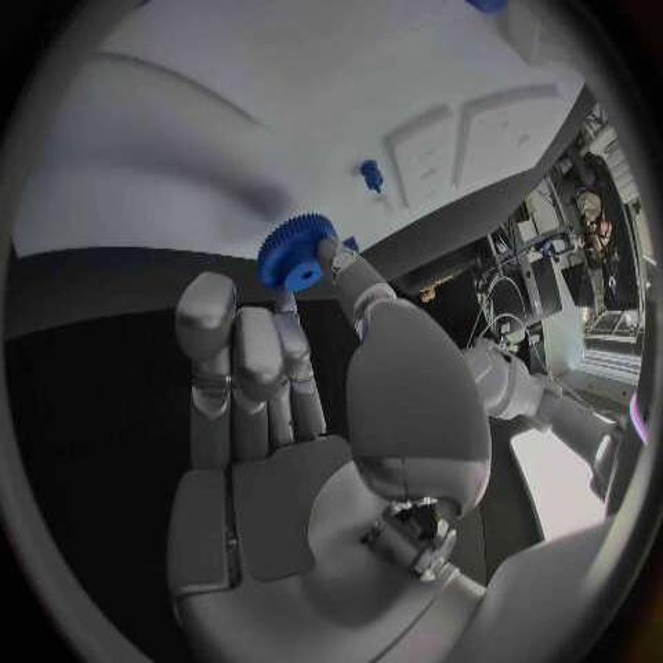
lens-to-surface at x=326, y=336 distance: 112.3 cm
nearer item, the surface at x=339, y=350 vs the blue gear at pixel x=292, y=254: the blue gear at pixel x=292, y=254
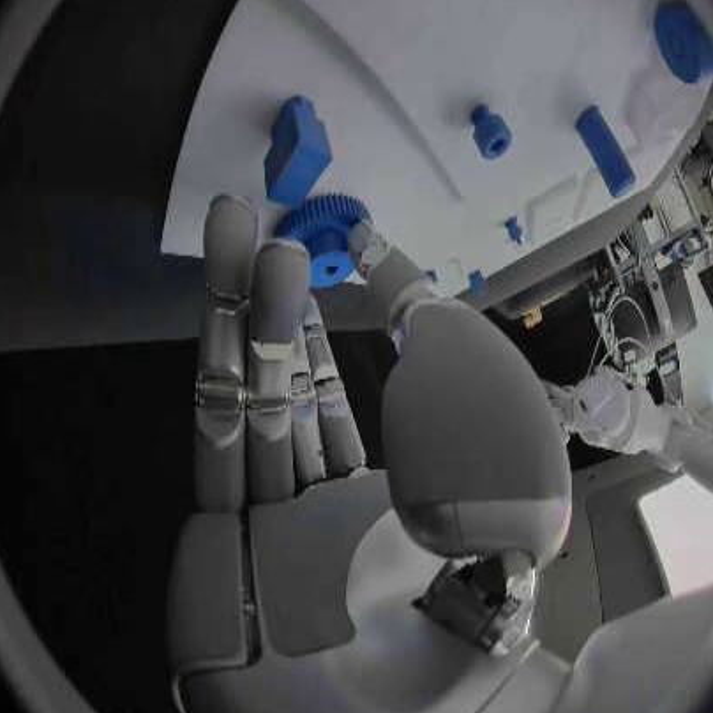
lens-to-small blue gear at pixel x=320, y=242 distance: 12.0 cm
nearer item, the surface at x=435, y=108 vs the surface at x=445, y=182: the surface at x=435, y=108
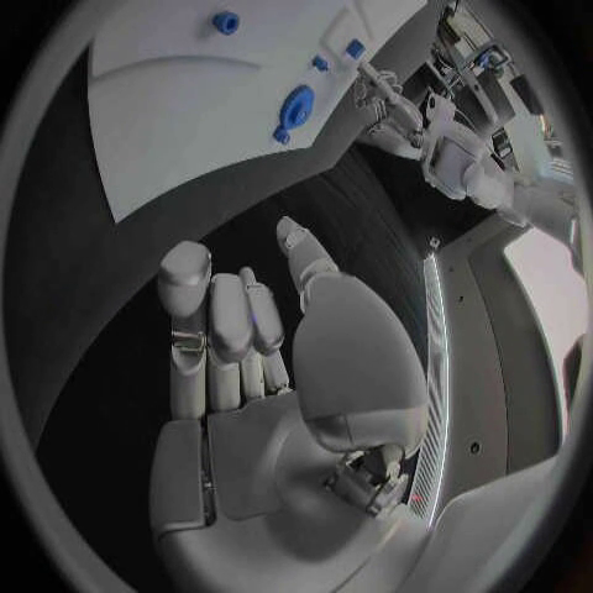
lens-to-surface at x=347, y=222 distance: 122.7 cm
nearer item, the surface at x=346, y=260 vs the surface at x=363, y=121: the surface at x=363, y=121
